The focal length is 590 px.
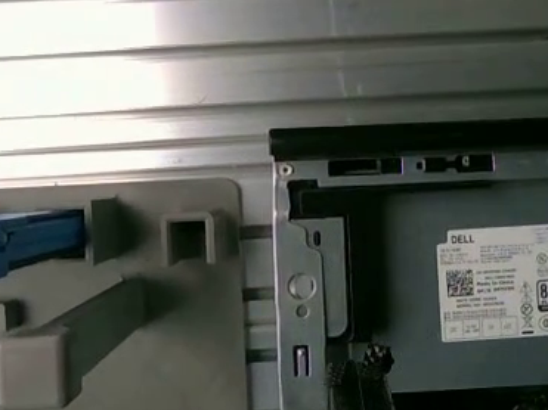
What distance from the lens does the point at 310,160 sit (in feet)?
0.692

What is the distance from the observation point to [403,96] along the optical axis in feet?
1.220

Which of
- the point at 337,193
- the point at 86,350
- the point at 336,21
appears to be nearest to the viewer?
the point at 337,193

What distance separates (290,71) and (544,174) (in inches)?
8.07

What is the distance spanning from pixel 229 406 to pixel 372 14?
0.880 ft

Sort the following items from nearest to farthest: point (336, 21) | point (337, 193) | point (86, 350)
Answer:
point (337, 193)
point (86, 350)
point (336, 21)

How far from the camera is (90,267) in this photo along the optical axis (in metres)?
0.382

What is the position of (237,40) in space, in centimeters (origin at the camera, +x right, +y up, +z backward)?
(-2.4, 10.7, -37.6)

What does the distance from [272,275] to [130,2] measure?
0.200 meters

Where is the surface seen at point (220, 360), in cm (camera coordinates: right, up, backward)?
(-3.3, -9.8, -38.2)

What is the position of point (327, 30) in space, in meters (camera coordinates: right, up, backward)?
(0.035, 0.114, -0.372)

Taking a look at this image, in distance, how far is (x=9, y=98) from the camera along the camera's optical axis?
387mm

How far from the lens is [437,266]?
22.0cm

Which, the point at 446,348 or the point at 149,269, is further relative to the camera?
the point at 149,269

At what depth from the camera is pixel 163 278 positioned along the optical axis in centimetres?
38.1

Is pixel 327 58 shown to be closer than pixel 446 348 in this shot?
No

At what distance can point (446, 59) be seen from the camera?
36.9 centimetres

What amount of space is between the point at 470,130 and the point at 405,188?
32 millimetres

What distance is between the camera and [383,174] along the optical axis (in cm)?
21.0

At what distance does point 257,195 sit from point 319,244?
0.571 ft

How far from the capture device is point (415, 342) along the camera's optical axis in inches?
8.74

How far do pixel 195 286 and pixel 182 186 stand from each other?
0.211 feet

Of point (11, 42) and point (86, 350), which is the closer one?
point (86, 350)
